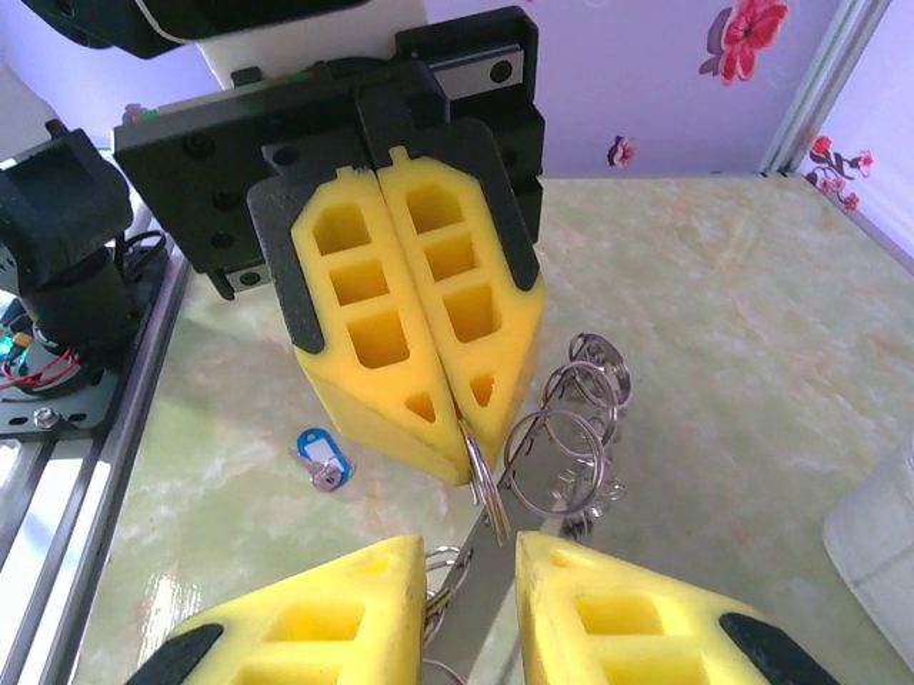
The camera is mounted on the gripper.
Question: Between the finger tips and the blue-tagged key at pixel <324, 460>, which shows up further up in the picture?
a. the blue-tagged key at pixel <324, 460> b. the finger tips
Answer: a.

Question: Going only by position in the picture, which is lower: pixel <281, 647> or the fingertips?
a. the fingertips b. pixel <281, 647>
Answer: b.

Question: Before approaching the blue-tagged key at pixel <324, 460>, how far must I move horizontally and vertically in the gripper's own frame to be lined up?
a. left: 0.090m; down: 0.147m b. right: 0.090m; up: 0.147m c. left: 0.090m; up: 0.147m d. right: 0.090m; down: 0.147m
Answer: a.

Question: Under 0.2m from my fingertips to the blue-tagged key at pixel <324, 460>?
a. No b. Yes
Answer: a.

